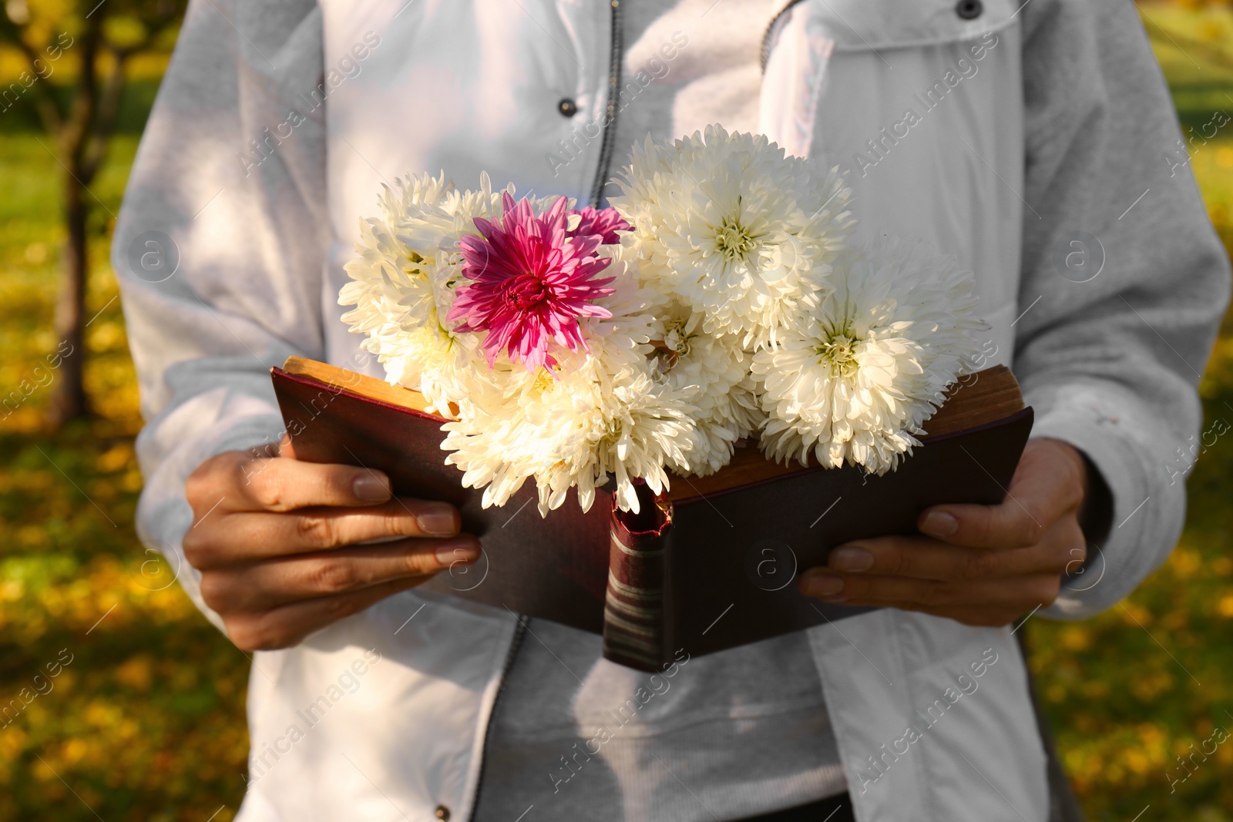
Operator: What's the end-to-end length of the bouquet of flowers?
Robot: 20.9 centimeters
